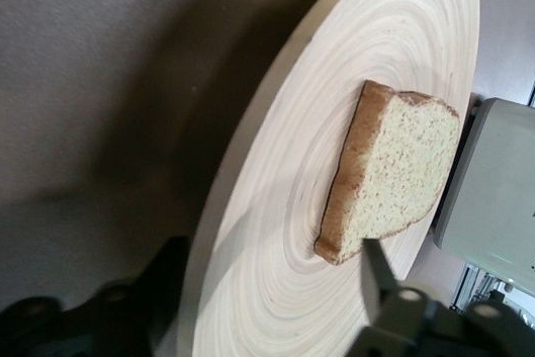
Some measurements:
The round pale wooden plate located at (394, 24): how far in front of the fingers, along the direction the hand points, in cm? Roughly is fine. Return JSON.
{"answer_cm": 6}
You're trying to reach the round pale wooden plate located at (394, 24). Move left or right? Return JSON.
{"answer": "right"}
